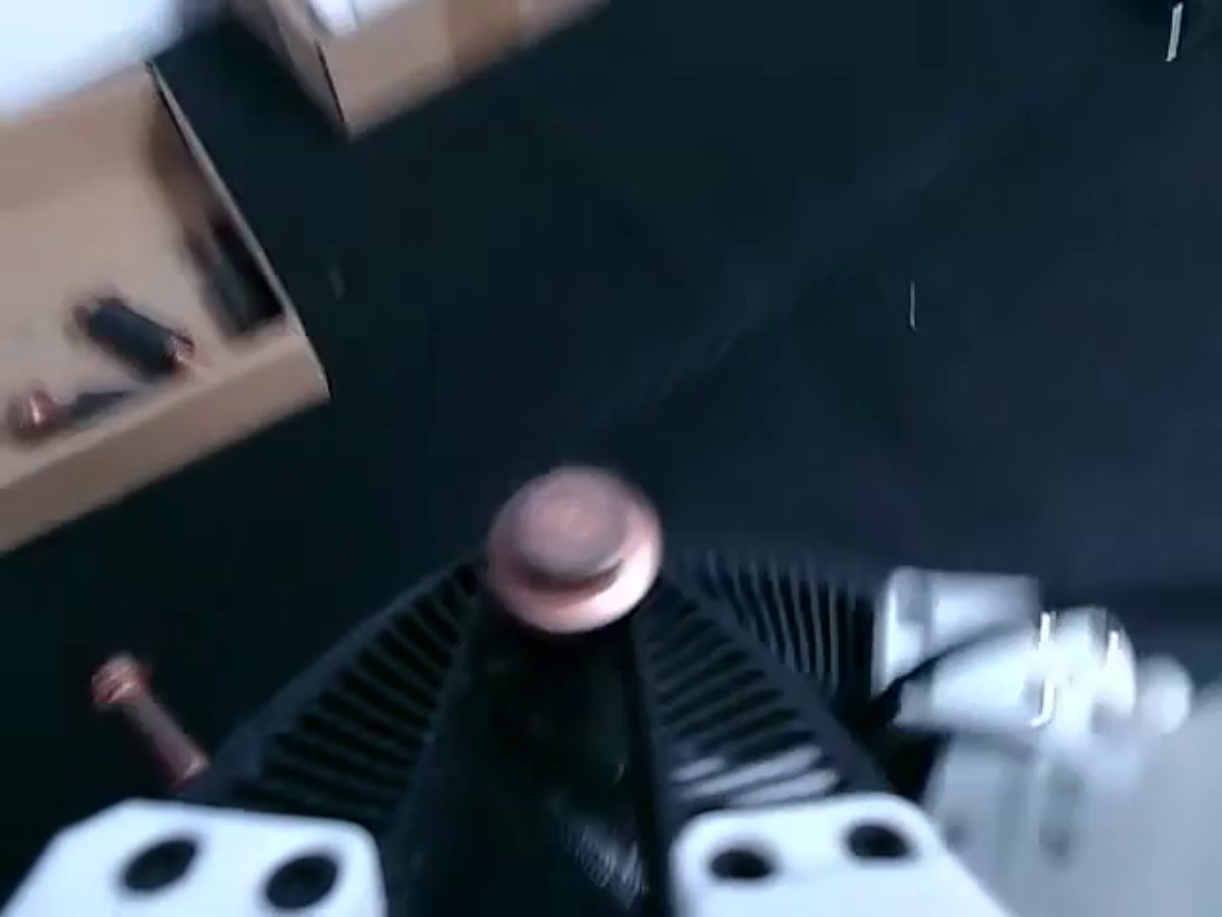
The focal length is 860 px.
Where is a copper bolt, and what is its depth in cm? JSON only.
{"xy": [575, 543], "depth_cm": 11.0}
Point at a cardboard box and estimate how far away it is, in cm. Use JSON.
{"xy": [107, 180], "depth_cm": 37.8}
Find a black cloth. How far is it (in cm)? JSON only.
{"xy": [638, 253], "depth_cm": 36.9}
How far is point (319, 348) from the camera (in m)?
0.345
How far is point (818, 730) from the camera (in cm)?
9.1
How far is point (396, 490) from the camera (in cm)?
31.9
